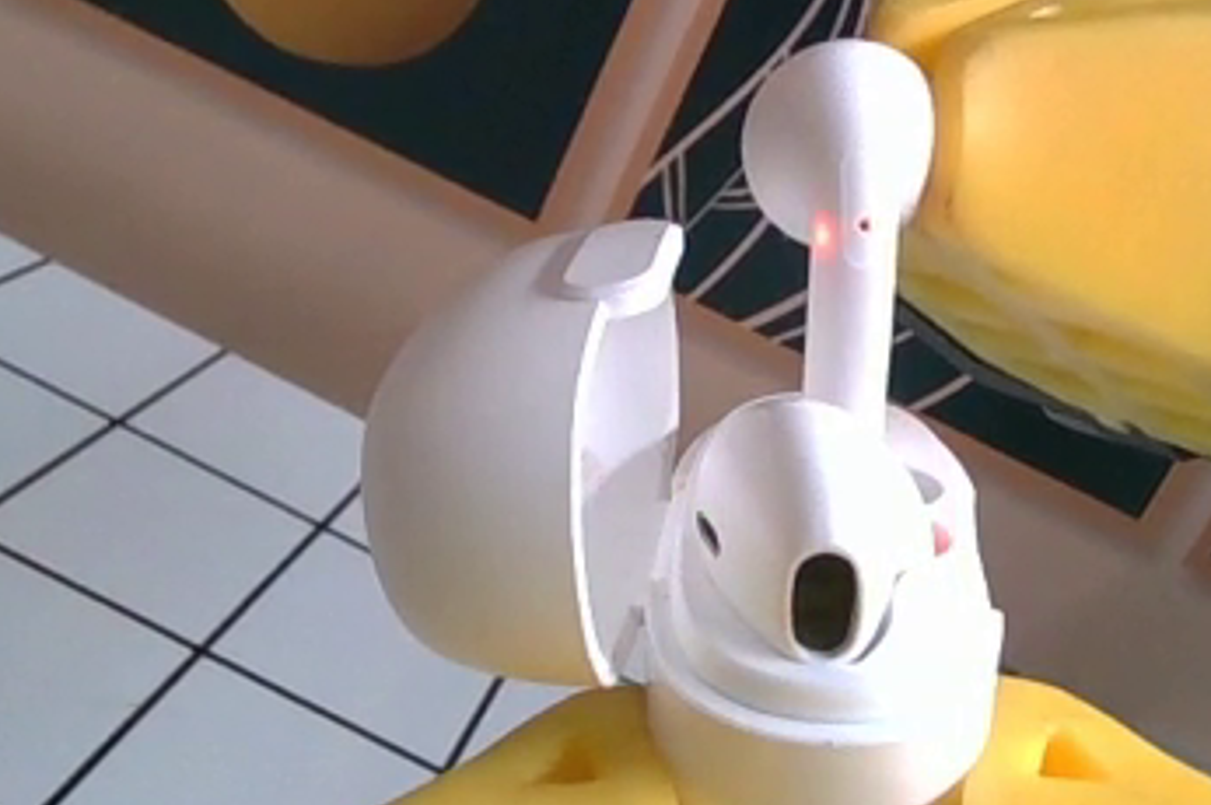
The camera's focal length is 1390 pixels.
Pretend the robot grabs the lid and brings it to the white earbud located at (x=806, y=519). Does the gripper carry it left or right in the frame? right
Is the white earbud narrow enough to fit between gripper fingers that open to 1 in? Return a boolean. True
